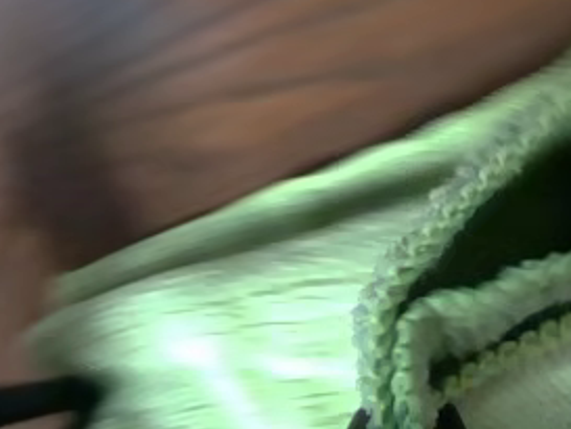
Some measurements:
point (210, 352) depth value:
23.2 cm.
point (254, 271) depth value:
21.8 cm.
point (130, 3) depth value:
26.4 cm.
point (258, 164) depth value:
22.4 cm.
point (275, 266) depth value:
21.1 cm.
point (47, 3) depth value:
30.4 cm.
